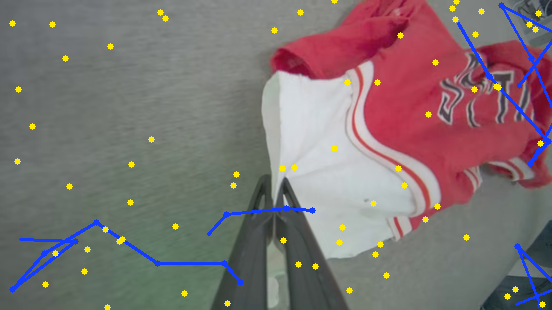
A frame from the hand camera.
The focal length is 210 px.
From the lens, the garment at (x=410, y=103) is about 6.7 inches away.
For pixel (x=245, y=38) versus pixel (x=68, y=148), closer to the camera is pixel (x=68, y=148).
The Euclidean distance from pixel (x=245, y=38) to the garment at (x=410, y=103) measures 5.5 inches.
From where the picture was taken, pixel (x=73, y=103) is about 4.4 inches away.
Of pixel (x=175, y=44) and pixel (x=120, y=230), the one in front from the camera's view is pixel (x=120, y=230).
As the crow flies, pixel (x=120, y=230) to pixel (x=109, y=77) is 3.4 inches.
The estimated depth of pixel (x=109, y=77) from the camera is 4.7 inches.
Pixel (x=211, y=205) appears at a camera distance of 4.9 inches.
